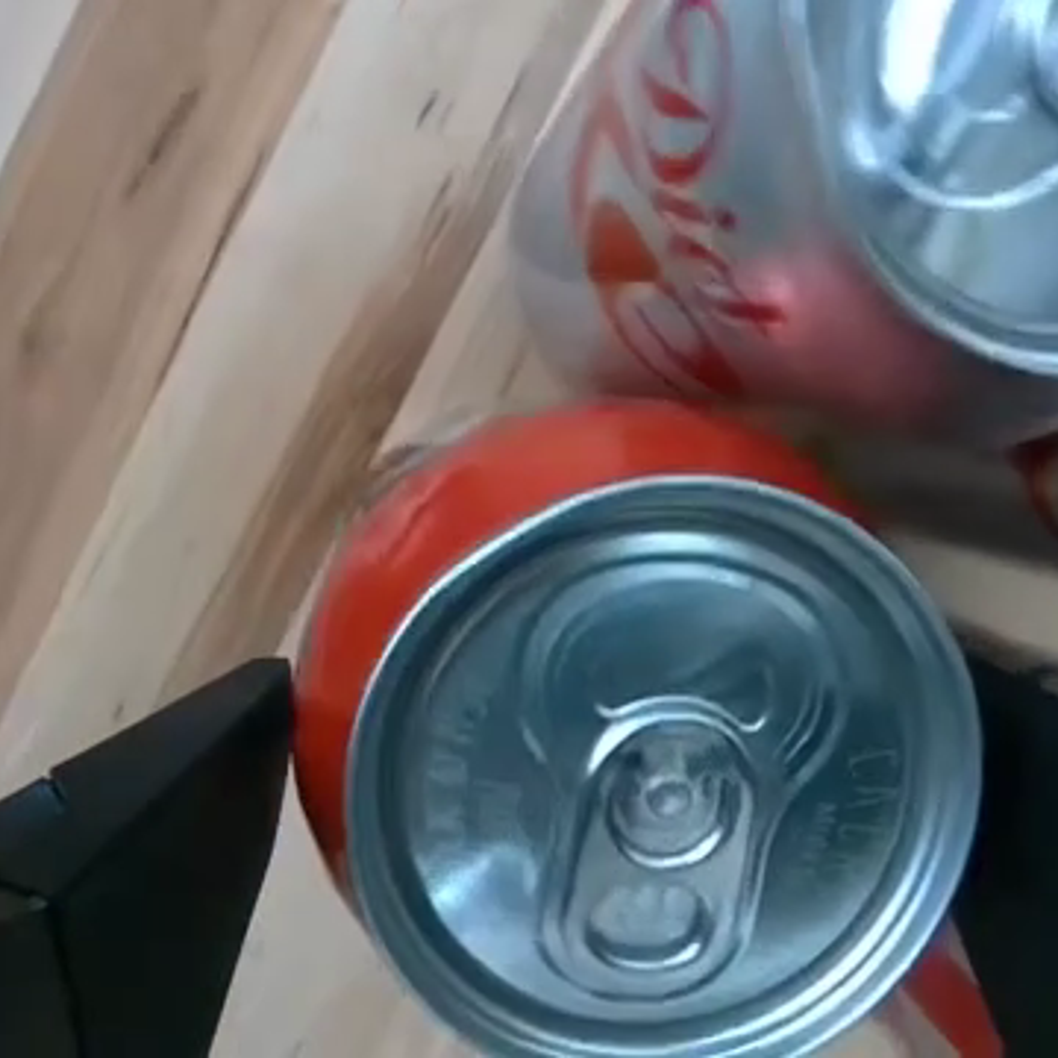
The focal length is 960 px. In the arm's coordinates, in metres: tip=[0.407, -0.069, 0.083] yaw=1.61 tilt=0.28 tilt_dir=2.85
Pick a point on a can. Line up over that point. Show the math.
Can: pixel (636, 721)
Going straight down, the gripper lands at: (570, 702)
Error right in the image ≈ 0.000 m
Error up in the image ≈ 0.006 m
Image right, in the arm's axes = (cos(yaw), sin(yaw)) = (cos(1.61), sin(1.61)) = (-0.039, 0.999)
Image up, in the arm's axes = (-sin(yaw), cos(yaw)) = (-0.999, -0.039)
Move = error right · image right + error up · image up = 0.000 · (-0.039, 0.999) + 0.006 · (-0.999, -0.039) = (-0.006, 0.000) m
New position = tip + move = (0.407, -0.069) + (-0.006, 0.000) = (0.401, -0.069) m
Length of the move = √((-0.006)² + 0.000²) = 0.006 m
Already lined up (within 0.02 m)? 0.006 < 0.02, so yes
